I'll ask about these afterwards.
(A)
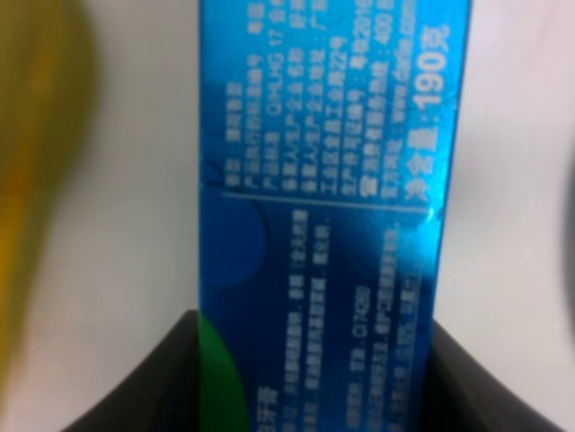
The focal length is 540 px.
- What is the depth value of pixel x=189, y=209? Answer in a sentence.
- Pixel x=189, y=209 is at a depth of 0.191 metres.
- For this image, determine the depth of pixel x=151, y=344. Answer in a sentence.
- The range from the camera to pixel x=151, y=344 is 0.206 metres.
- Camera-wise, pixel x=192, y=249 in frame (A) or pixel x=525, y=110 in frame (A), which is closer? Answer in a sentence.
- Of pixel x=192, y=249 in frame (A) and pixel x=525, y=110 in frame (A), the camera is closer to pixel x=525, y=110 in frame (A).
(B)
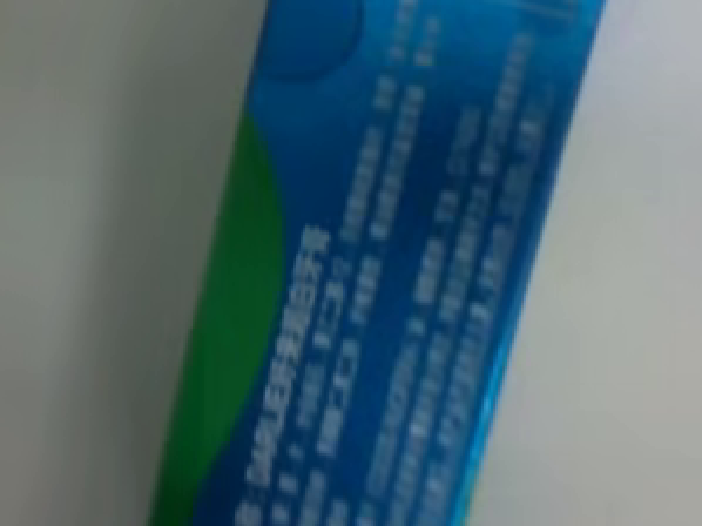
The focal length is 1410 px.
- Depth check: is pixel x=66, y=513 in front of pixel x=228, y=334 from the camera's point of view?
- No
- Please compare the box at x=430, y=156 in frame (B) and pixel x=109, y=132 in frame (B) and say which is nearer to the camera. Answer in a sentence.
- Checking the box at x=430, y=156 in frame (B) against pixel x=109, y=132 in frame (B), the one with less depth is the box at x=430, y=156 in frame (B).
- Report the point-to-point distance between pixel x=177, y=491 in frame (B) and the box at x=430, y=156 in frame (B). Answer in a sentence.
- Pixel x=177, y=491 in frame (B) and the box at x=430, y=156 in frame (B) are 0.056 metres apart.
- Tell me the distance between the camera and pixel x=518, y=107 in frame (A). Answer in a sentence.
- The camera depth at pixel x=518, y=107 in frame (A) is 0.163 metres.
